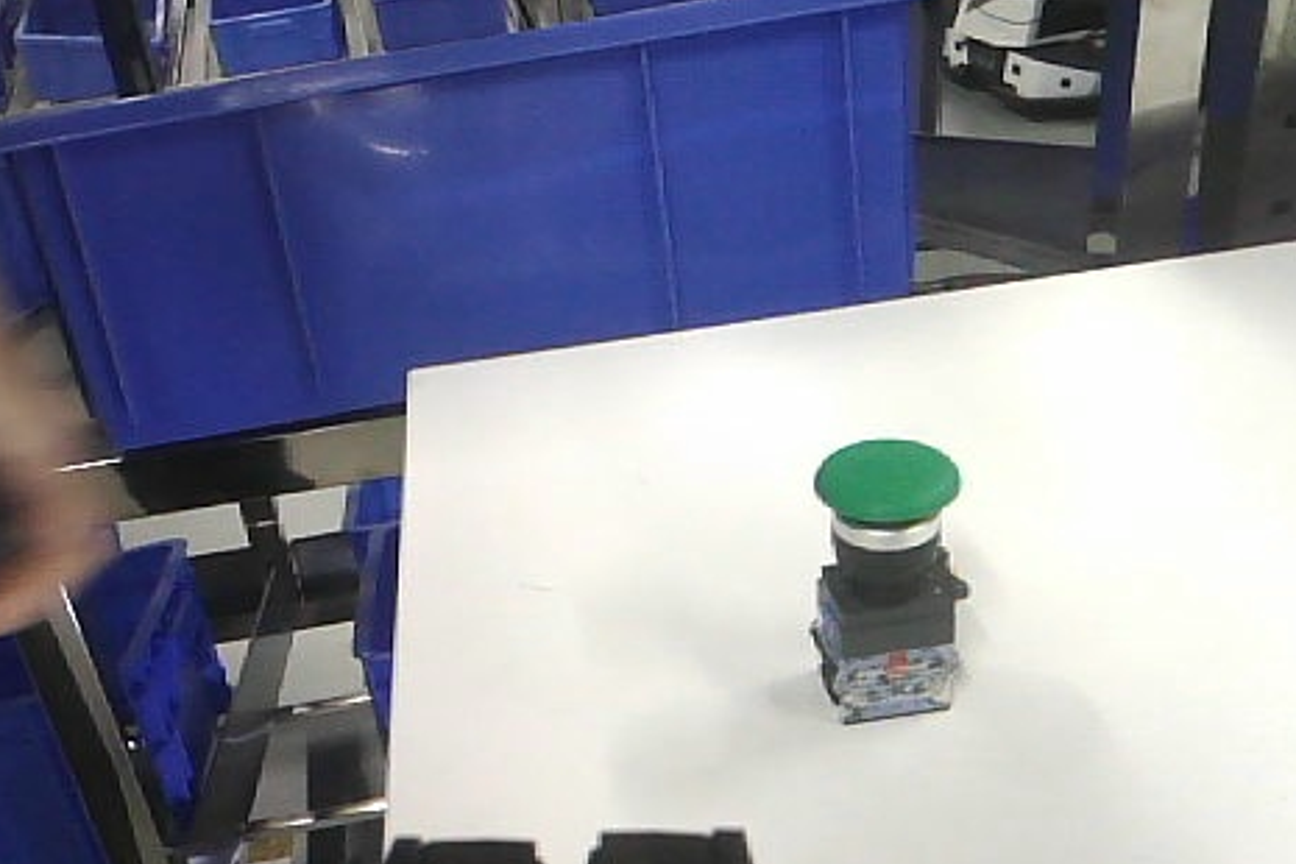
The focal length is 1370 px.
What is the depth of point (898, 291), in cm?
73.6
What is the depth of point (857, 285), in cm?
73.2
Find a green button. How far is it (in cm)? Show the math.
Location: (870, 480)
Opposite edges: (815, 482), (960, 482)
Span in the image = 960 - 815 = 145 px
Physical span ≈ 3.8 cm
Depth = focal length * physical span / span in the image = 1370 * 3.8 / 145 = 35.9 cm
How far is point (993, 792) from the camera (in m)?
0.37
